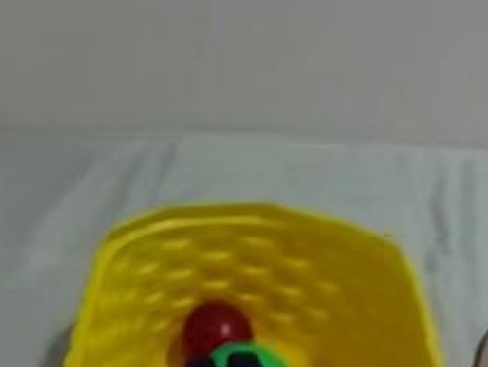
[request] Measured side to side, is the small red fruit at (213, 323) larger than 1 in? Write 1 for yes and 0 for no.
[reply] 1
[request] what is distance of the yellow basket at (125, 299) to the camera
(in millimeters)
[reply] The camera is 393 mm from the yellow basket at (125, 299).
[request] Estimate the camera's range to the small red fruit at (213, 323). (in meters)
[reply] 0.411 m.
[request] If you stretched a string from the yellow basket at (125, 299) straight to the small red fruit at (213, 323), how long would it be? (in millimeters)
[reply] It's about 63 mm.
